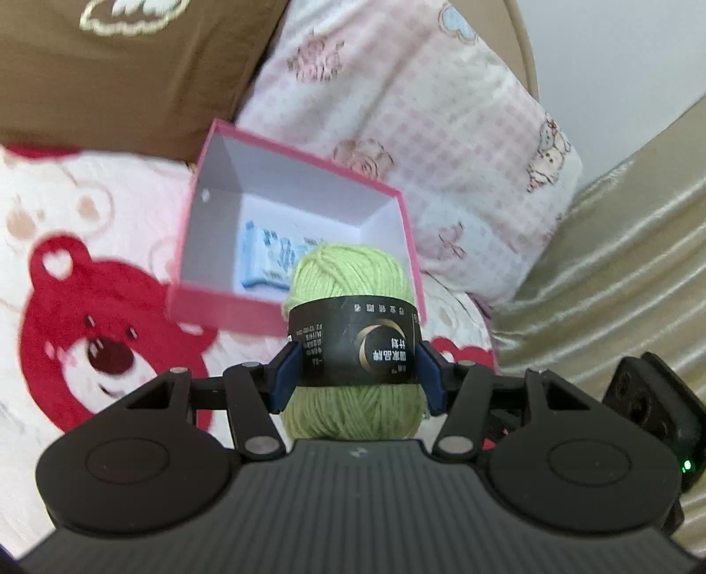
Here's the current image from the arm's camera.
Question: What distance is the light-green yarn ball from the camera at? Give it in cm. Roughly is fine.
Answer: 14

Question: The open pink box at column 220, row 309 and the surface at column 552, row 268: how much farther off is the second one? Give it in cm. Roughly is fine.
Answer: 55

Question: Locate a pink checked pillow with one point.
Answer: column 419, row 132

